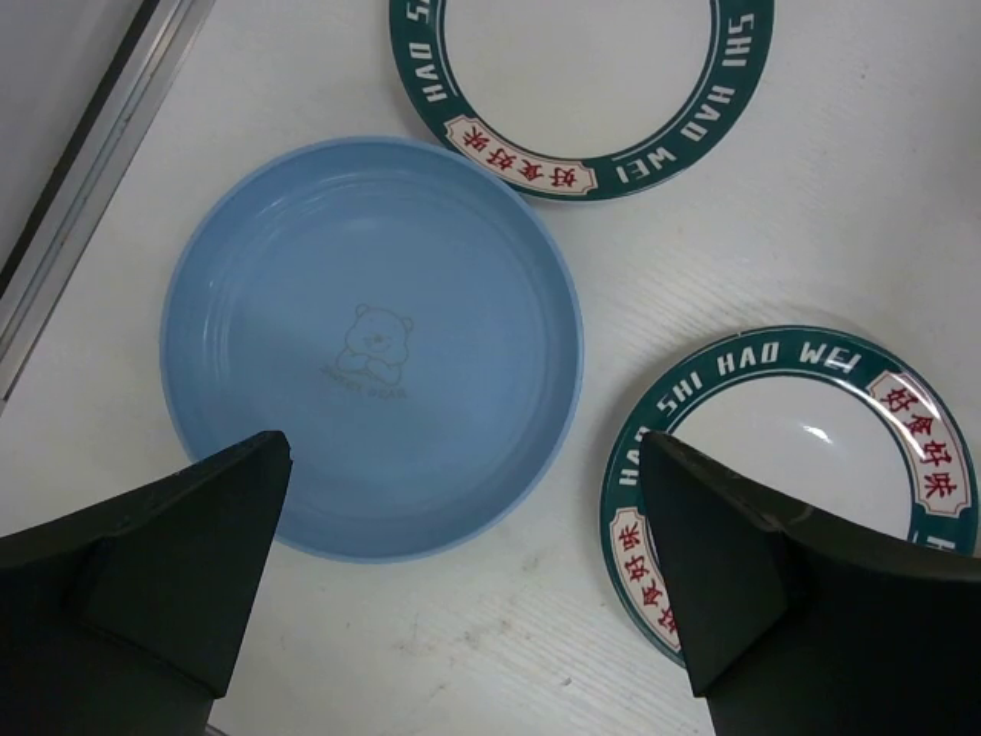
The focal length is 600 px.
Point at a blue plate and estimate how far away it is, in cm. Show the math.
Pixel: (368, 345)
Endpoints: (220, 201), (529, 488)
Size in pixels = sqrt((529 - 220)^2 + (488 - 201)^2) = 422 px
Actual size: about 19.8 cm
Depth = focal length * actual size / size in pixels = 600 * 19.8 / 422 = 28.2 cm
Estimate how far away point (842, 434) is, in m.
0.295
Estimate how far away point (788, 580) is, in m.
0.077
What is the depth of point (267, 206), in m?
0.295
